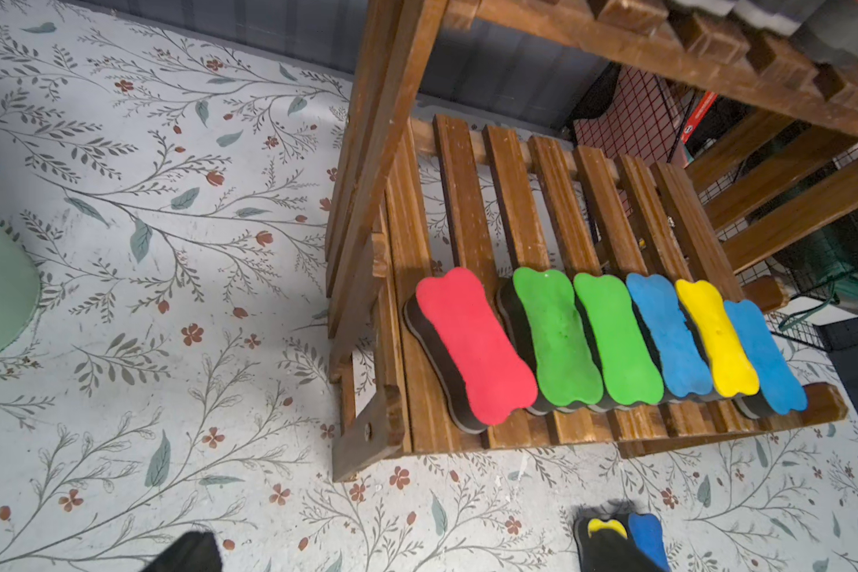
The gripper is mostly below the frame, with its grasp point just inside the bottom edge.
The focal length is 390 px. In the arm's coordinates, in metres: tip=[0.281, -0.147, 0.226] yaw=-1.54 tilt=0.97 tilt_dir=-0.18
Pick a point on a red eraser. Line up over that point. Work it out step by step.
Red eraser: at (501, 385)
Where the gripper would land: (309, 545)
Gap right in the picture ≈ 0.058 m
Gap up in the picture ≈ 0.057 m
Picture right, in the arm's axes = (cos(yaw), sin(yaw)) = (cos(-1.54), sin(-1.54)) = (0.031, -1.000)
Picture up, in the arm's axes = (-sin(yaw), cos(yaw)) = (1.000, 0.031)
Move = gap right × picture right + gap up × picture up = 0.058 × (0.031, -1.000) + 0.057 × (1.000, 0.031) = (0.059, -0.056) m
Target = tip + move = (0.281, -0.147) + (0.059, -0.056) = (0.340, -0.203) m
Distance to move = √(0.059² + (-0.056)²) = 0.081 m
Already lined up (within 0.02 m)? 0.081 ≥ 0.02, so no
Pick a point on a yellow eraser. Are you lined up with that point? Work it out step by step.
Yellow eraser: at (732, 371)
Where the gripper would land: (309, 545)
Gap right in the picture ≈ 0.205 m
Gap up in the picture ≈ 0.079 m
Picture right, in the arm's axes = (cos(yaw), sin(yaw)) = (cos(-1.54), sin(-1.54)) = (0.031, -1.000)
Picture up, in the arm's axes = (-sin(yaw), cos(yaw)) = (1.000, 0.031)
Move = gap right × picture right + gap up × picture up = 0.205 × (0.031, -1.000) + 0.079 × (1.000, 0.031) = (0.085, -0.203) m
Target = tip + move = (0.281, -0.147) + (0.085, -0.203) = (0.366, -0.350) m
Distance to move = √(0.085² + (-0.203)²) = 0.220 m
Lined up (within 0.02 m)? 0.220 ≥ 0.02, so no
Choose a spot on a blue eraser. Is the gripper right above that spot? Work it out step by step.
Blue eraser: at (686, 374)
Where the gripper would land: (309, 545)
Gap right in the picture ≈ 0.170 m
Gap up in the picture ≈ 0.075 m
Picture right, in the arm's axes = (cos(yaw), sin(yaw)) = (cos(-1.54), sin(-1.54)) = (0.031, -1.000)
Picture up, in the arm's axes = (-sin(yaw), cos(yaw)) = (1.000, 0.031)
Move = gap right × picture right + gap up × picture up = 0.170 × (0.031, -1.000) + 0.075 × (1.000, 0.031) = (0.080, -0.168) m
Target = tip + move = (0.281, -0.147) + (0.080, -0.168) = (0.361, -0.315) m
Distance to move = √(0.080² + (-0.168)²) = 0.186 m
Lined up (within 0.02 m)? 0.186 ≥ 0.02, so no
